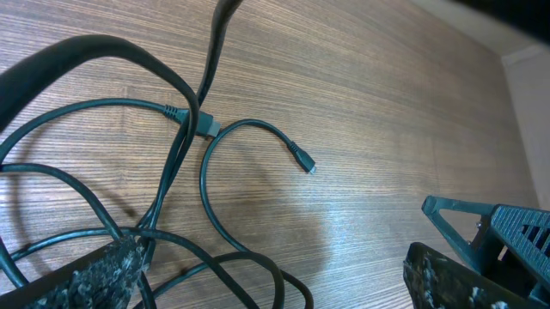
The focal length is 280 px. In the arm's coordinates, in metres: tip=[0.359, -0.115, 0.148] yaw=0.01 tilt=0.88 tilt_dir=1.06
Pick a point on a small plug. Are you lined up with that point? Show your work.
Small plug: pixel (304, 160)
Spot straight below the gripper: (174, 242)
Gap right in the picture ≈ 0.133 m
Gap up in the picture ≈ 0.089 m
Picture right, in the arm's axes = (cos(yaw), sin(yaw)) = (cos(0.01), sin(0.01)) = (1.000, 0.010)
Picture up, in the arm's axes = (-sin(yaw), cos(yaw)) = (-0.010, 1.000)
Move = gap right · picture right + gap up · picture up = 0.133 · (1.000, 0.010) + 0.089 · (-0.010, 1.000) = (0.132, 0.090) m
New position = tip + move = (0.359, -0.115) + (0.132, 0.090) = (0.491, -0.025) m
Distance to move = √(0.132² + 0.090²) = 0.160 m
Lined up (within 0.02 m)? 0.160 ≥ 0.02, so no
